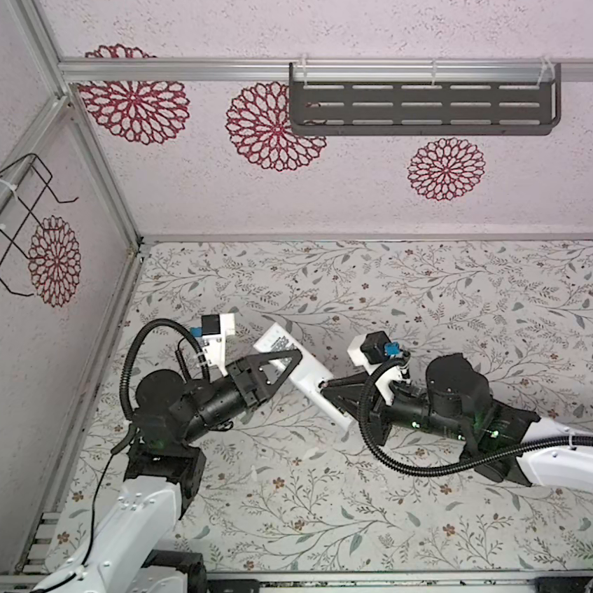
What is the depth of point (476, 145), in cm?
110.0
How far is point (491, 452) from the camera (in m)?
0.59
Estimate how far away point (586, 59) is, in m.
0.95
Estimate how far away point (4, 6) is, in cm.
83.5
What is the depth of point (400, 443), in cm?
91.4
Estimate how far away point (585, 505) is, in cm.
85.3
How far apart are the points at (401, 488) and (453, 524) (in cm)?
9.8
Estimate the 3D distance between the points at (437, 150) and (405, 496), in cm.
69.2
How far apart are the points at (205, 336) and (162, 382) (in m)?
0.11
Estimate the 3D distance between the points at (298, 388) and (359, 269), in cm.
48.9
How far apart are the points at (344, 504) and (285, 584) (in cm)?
14.4
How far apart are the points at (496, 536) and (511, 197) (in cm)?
72.7
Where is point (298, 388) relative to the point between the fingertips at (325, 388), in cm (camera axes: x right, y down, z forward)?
-3.9, 0.0, 0.7
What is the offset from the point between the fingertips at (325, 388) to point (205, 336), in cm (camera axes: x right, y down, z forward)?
-16.6, -7.5, -1.2
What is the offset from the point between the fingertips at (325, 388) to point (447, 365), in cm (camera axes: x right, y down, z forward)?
14.9, -5.2, -12.4
